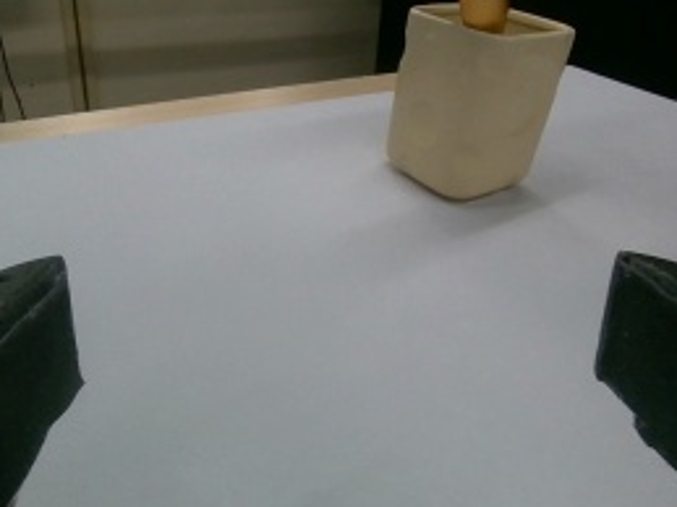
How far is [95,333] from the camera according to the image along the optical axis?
0.795 ft

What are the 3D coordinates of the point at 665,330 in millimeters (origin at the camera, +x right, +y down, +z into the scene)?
(44, 10, 82)

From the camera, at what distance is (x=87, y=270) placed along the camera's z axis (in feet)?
0.911

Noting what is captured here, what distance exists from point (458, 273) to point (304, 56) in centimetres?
160.9

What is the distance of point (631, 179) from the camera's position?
1.484 ft

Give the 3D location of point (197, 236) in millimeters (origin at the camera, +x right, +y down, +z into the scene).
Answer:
(-80, -10, 315)

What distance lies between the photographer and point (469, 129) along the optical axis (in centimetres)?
35.1

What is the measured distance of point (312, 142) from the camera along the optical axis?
1.441 feet

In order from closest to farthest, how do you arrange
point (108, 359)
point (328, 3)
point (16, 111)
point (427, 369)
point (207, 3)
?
point (108, 359)
point (427, 369)
point (16, 111)
point (207, 3)
point (328, 3)

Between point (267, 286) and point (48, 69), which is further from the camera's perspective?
point (48, 69)

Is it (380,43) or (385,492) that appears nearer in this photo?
(385,492)

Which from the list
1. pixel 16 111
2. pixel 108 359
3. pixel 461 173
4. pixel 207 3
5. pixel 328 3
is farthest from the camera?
pixel 328 3

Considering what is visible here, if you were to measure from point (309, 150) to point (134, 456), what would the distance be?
0.279m

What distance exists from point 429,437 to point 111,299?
15.6 cm

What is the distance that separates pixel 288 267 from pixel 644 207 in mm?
264

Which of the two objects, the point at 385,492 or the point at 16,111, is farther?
the point at 16,111

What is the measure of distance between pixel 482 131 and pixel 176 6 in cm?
136.3

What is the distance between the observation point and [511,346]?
0.896 feet

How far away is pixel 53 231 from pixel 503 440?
24.7cm

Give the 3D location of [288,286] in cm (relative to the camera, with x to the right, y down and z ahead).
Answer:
(-2.6, 1.7, 28.9)

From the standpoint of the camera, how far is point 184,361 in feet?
0.776

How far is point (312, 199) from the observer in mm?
365

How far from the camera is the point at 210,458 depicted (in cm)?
20.1
